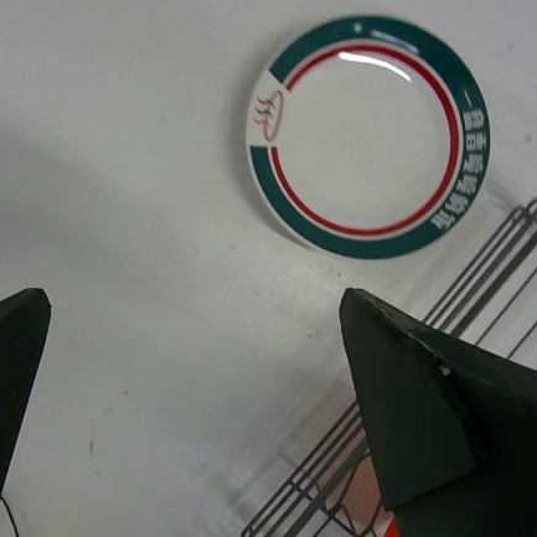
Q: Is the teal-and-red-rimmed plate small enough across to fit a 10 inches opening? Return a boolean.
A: True
